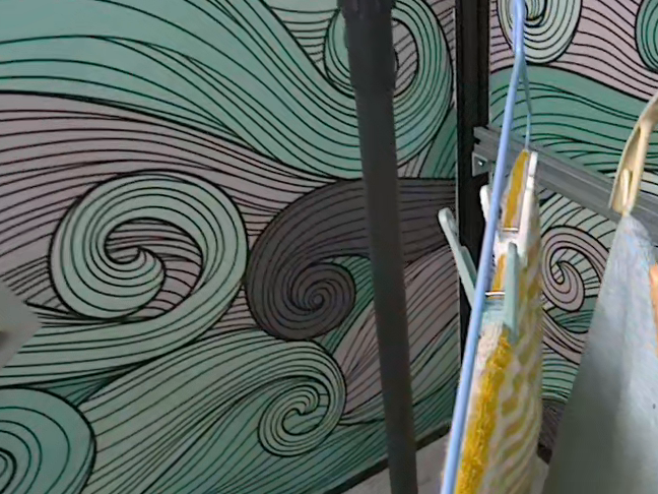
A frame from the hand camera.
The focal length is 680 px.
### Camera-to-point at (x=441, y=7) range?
80.2 centimeters

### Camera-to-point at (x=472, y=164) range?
87.6 centimeters

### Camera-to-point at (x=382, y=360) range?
52.4 centimeters

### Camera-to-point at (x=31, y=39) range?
64.2 centimeters

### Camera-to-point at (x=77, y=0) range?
64.3 centimeters

